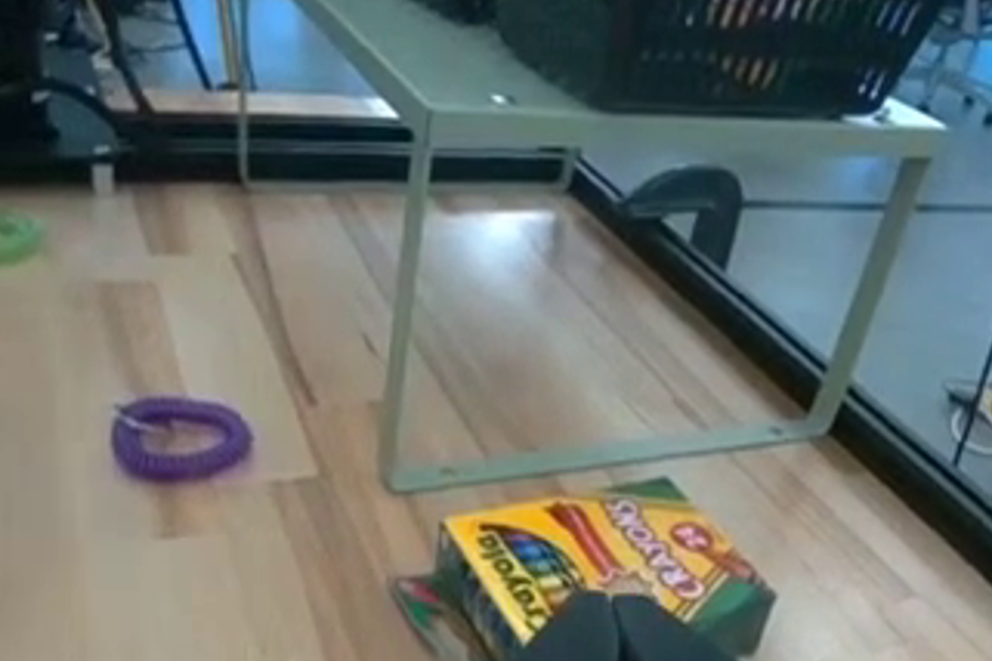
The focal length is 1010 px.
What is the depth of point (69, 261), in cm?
51.4
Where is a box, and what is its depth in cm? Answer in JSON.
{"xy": [622, 542], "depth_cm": 35.7}
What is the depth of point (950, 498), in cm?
43.8
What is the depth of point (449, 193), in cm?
67.7
